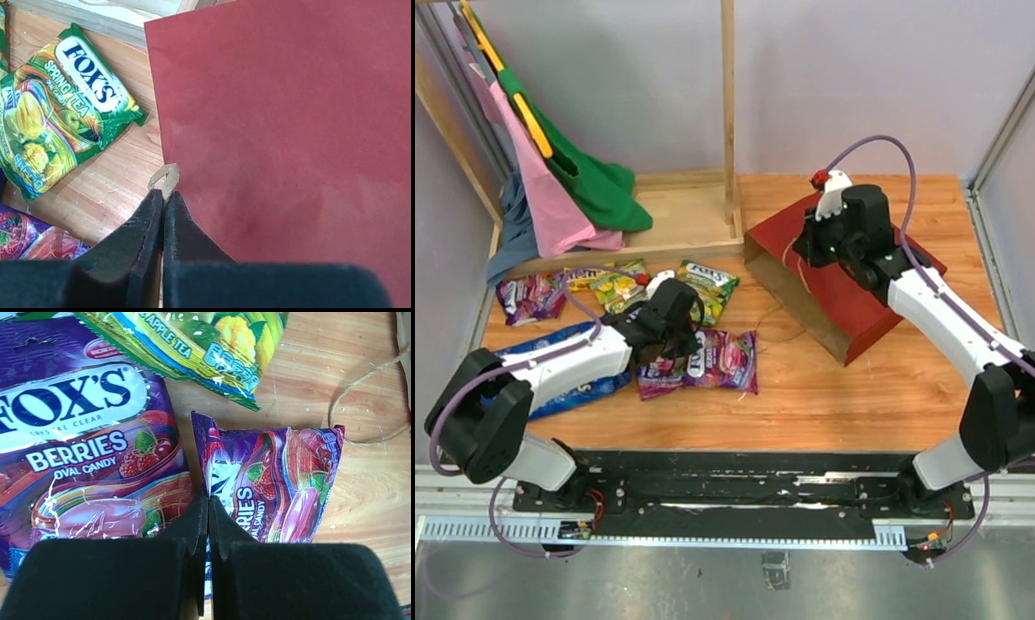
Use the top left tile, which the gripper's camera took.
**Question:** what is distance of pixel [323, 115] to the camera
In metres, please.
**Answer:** ~0.247 metres

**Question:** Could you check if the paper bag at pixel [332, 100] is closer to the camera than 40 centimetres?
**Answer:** Yes

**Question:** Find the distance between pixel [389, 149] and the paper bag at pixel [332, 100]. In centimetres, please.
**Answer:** ~4.7 centimetres

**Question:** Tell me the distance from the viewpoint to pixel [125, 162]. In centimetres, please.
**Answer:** ~35.8 centimetres

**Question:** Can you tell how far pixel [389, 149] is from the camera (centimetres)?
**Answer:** ~23.7 centimetres

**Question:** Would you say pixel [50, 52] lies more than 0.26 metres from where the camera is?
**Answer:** Yes

